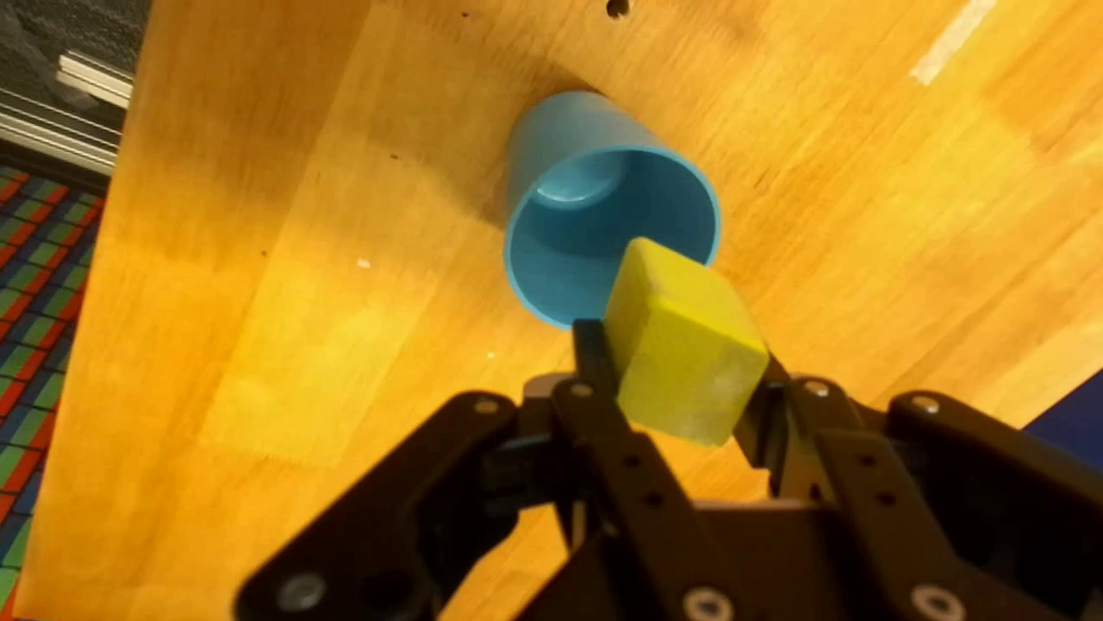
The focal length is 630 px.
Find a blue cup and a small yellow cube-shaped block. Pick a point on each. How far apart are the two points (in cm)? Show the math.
Blue cup: pixel (603, 191), depth ≈ 27.7 cm
Small yellow cube-shaped block: pixel (687, 346), depth ≈ 13.8 cm
Gap in the image plane ≈ 6.1 cm
Depth gap = 27.7 - 13.8 = 13.9 cm
Total distance = √(gap in the image plane² + depth gap²) = √(6.1² + 13.9²) = 15.2 cm
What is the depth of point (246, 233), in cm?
28.1
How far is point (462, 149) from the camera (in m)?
0.27
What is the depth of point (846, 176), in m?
0.31
